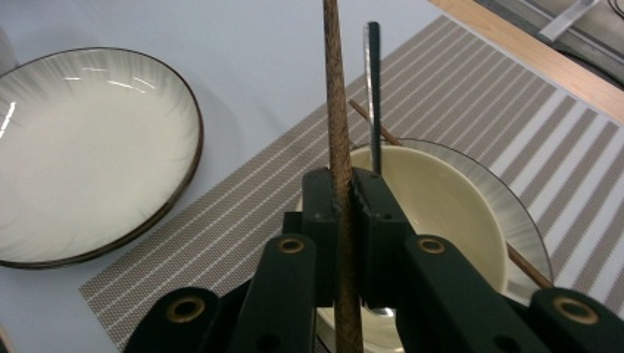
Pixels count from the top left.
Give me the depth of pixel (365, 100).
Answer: Close to 31.4 cm.
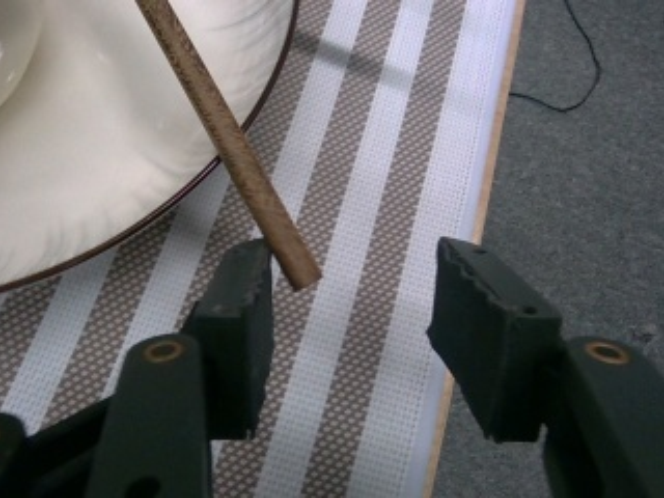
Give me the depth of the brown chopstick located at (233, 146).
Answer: Close to 8.8 cm.
